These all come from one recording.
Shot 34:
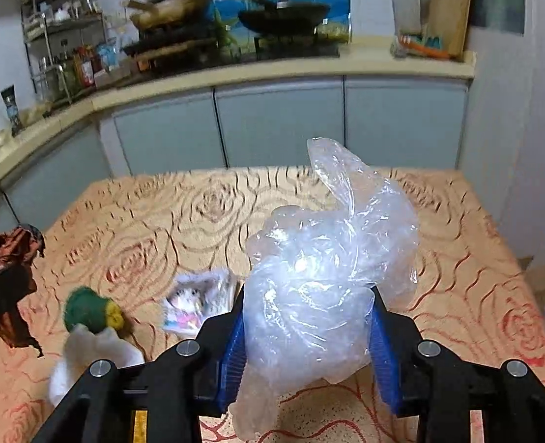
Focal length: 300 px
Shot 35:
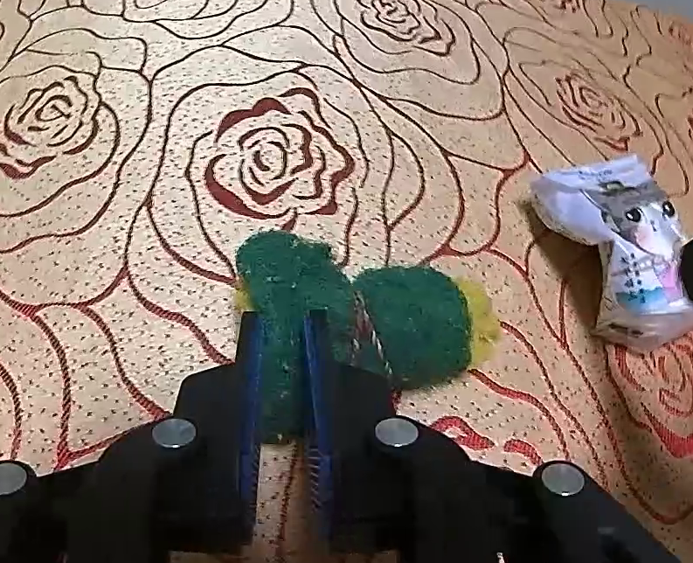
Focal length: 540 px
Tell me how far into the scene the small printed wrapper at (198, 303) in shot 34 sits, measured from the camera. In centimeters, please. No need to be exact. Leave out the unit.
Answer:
22
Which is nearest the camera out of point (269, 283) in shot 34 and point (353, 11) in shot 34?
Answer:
point (269, 283) in shot 34
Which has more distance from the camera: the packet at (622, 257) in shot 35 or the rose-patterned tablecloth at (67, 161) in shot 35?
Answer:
rose-patterned tablecloth
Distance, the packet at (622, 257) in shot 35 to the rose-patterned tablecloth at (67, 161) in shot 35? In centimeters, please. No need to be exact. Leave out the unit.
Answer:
19
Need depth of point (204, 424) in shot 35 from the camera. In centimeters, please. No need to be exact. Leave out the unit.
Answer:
8
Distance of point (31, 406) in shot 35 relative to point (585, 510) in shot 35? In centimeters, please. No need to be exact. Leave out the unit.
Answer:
13
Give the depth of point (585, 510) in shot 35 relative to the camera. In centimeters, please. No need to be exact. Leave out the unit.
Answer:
7
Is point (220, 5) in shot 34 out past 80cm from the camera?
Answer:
Yes
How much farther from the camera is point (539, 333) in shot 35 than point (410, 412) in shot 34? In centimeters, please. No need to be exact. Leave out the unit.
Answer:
11
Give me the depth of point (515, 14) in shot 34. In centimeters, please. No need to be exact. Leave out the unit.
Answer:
39
